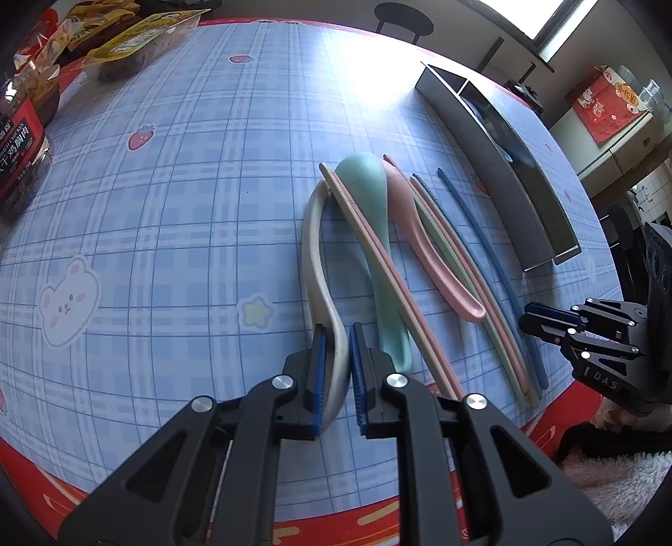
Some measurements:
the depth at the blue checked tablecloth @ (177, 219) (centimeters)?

13.6 centimetres

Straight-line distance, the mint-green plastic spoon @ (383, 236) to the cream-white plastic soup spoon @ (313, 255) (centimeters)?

4.4 centimetres

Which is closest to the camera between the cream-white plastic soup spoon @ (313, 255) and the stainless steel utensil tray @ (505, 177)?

The cream-white plastic soup spoon

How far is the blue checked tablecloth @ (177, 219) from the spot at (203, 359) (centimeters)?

8.5 centimetres

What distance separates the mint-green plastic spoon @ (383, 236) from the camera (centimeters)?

14.7 centimetres

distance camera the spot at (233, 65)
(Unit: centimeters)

20.5 centimetres

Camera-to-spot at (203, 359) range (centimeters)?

11.5 centimetres

